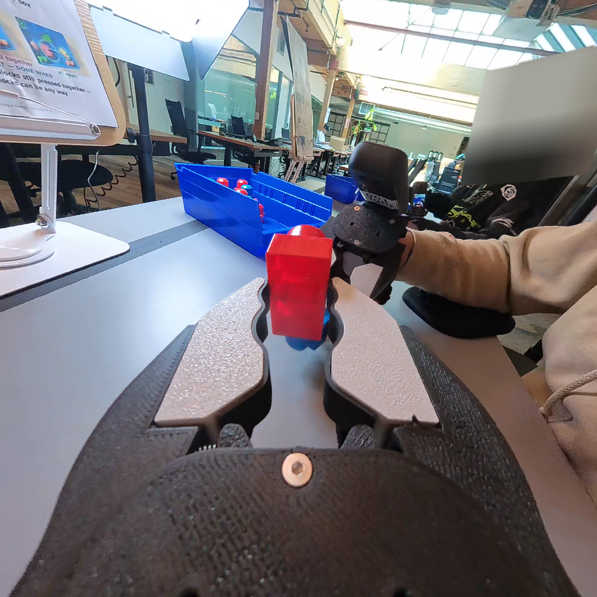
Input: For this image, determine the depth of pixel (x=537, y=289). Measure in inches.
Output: Somewhere near 13.9 inches.
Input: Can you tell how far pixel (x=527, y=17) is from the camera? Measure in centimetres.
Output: About 297.0 centimetres from the camera.
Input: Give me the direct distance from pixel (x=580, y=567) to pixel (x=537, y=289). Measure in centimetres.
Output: Straight line: 30.5 centimetres.
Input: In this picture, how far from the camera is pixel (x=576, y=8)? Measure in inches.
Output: About 119.7 inches from the camera.
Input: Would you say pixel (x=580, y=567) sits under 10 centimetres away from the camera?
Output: no
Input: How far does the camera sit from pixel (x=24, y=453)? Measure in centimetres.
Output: Approximately 16.0 centimetres.
